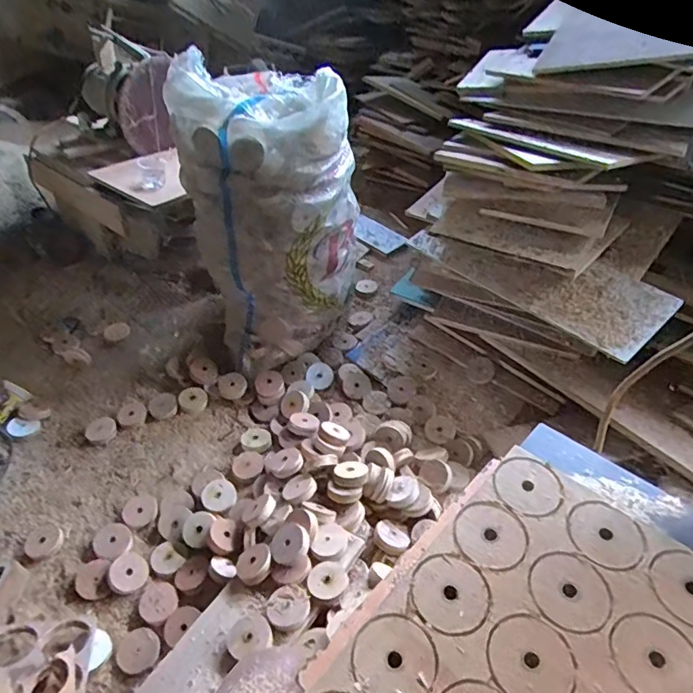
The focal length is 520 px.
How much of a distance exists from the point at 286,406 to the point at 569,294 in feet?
2.166

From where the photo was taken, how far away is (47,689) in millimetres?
796

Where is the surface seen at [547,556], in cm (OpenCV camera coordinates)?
(17.7, 18.4, 45.5)

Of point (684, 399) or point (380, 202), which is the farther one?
point (380, 202)

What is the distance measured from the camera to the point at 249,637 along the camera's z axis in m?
0.767

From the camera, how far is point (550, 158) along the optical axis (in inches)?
45.47

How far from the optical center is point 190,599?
0.895m

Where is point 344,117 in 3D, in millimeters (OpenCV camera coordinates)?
(-5, -435, 984)

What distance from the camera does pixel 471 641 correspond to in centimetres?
40.7

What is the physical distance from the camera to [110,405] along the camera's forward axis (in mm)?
1275

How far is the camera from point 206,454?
114.4 centimetres

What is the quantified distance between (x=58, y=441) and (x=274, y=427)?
536mm

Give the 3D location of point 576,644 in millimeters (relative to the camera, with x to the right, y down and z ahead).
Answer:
(178, 231, 402)

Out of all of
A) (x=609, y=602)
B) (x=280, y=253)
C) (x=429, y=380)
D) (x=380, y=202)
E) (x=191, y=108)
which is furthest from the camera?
(x=380, y=202)

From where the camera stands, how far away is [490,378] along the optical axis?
4.054 feet

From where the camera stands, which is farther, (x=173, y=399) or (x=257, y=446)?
(x=173, y=399)

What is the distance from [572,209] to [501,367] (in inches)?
15.39

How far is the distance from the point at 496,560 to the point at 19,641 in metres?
0.827

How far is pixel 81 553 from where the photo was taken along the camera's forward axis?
0.974 metres

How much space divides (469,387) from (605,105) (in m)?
0.737

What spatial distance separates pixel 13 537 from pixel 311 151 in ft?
3.129

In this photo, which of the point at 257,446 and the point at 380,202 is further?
the point at 380,202

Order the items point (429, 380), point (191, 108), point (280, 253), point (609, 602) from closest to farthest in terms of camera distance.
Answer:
point (609, 602) → point (191, 108) → point (280, 253) → point (429, 380)
